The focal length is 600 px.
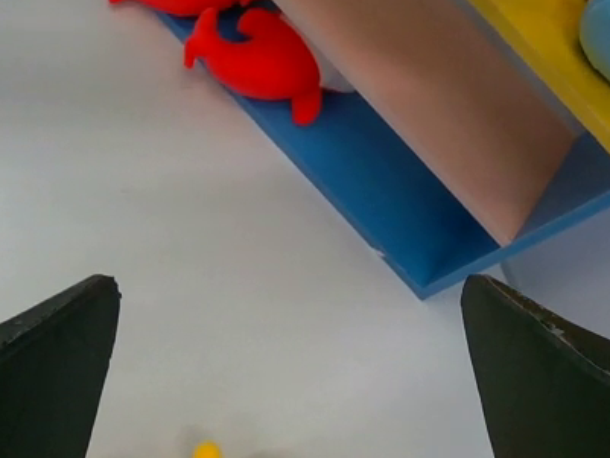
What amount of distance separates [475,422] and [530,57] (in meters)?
0.368

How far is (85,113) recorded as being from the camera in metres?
0.539

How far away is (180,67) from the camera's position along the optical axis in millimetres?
610

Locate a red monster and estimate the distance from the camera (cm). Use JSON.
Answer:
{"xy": [260, 50], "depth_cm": 58.8}

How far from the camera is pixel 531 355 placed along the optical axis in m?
0.108

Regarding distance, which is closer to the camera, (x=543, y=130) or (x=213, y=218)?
(x=213, y=218)

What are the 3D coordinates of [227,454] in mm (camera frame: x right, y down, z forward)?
(-62, 178, 477)

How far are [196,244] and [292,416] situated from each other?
0.172m

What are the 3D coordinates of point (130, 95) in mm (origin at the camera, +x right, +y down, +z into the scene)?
(-168, -129, 568)

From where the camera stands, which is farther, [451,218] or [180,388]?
[451,218]

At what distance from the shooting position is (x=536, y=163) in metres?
0.587

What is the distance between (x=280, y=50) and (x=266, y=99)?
0.051m

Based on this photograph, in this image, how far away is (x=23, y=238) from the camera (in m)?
0.470

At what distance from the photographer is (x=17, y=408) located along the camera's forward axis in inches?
3.80

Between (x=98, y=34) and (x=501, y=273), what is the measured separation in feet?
1.712

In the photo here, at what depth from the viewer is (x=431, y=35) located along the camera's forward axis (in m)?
0.593

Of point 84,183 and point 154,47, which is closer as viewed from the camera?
point 84,183

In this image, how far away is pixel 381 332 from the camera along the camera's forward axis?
0.593 metres
